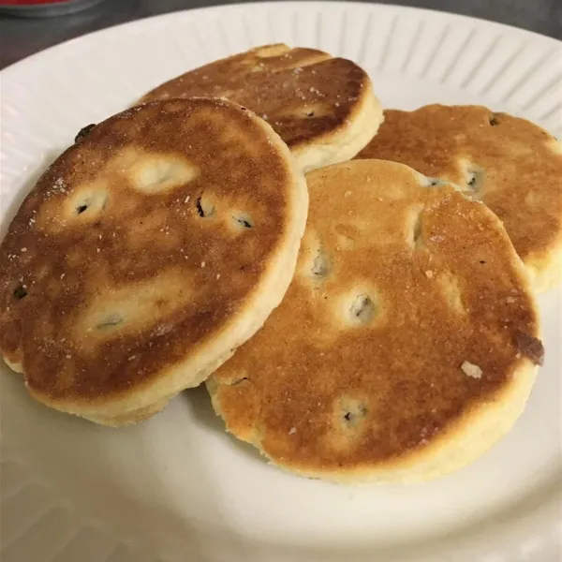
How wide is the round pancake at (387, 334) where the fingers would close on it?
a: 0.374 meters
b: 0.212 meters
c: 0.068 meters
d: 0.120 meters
c
